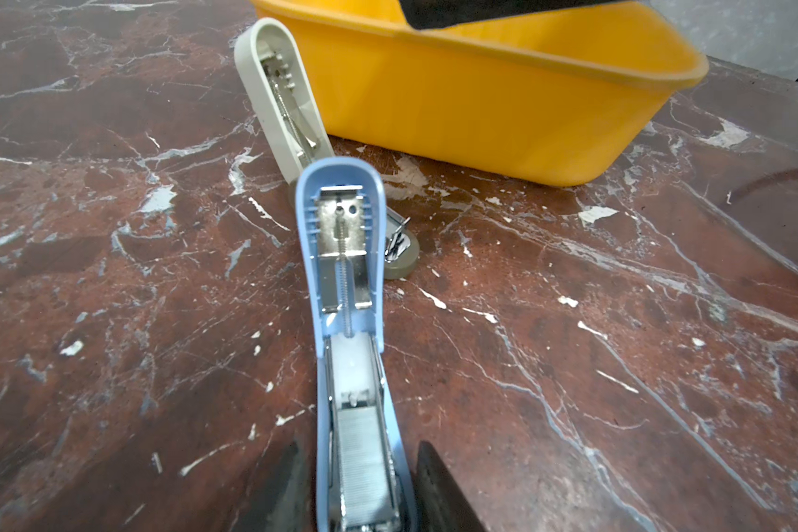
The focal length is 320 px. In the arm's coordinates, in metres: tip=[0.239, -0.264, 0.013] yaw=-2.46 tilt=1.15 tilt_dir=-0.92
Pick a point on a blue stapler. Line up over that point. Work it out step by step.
Blue stapler: at (340, 228)
Where the gripper would land: (357, 462)
Offset right in the image ~ -0.006 m
Offset up in the image ~ 0.055 m
Image right, in the arm's axes = (cos(yaw), sin(yaw)) = (cos(-2.46), sin(-2.46)) = (-0.777, -0.630)
Image up, in the arm's axes = (-sin(yaw), cos(yaw)) = (0.630, -0.777)
Move = offset right * image right + offset up * image up = -0.006 * (-0.777, -0.630) + 0.055 * (0.630, -0.777) = (0.039, -0.039) m
Target = tip + move = (0.239, -0.264) + (0.039, -0.039) = (0.278, -0.303) m
Length of the move = sqrt(0.039**2 + (-0.039)**2) = 0.055 m
Already lined up (within 0.02 m)? 0.055 >= 0.02, so no
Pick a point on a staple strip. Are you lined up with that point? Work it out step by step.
Staple strip: at (365, 462)
Where the gripper would land: (357, 462)
Offset right in the image ~ 0.002 m
Offset up in the image ~ -0.002 m
Image right, in the arm's axes = (cos(yaw), sin(yaw)) = (cos(-2.46), sin(-2.46)) = (-0.777, -0.630)
Image up, in the arm's axes = (-sin(yaw), cos(yaw)) = (0.630, -0.777)
Move = offset right * image right + offset up * image up = 0.002 * (-0.777, -0.630) + (-0.002) * (0.630, -0.777) = (-0.003, 0.000) m
Target = tip + move = (0.239, -0.264) + (-0.003, 0.000) = (0.236, -0.264) m
Length of the move = sqrt((-0.003)**2 + 0.000**2) = 0.003 m
Lined up (within 0.02 m)? 0.003 < 0.02, so yes
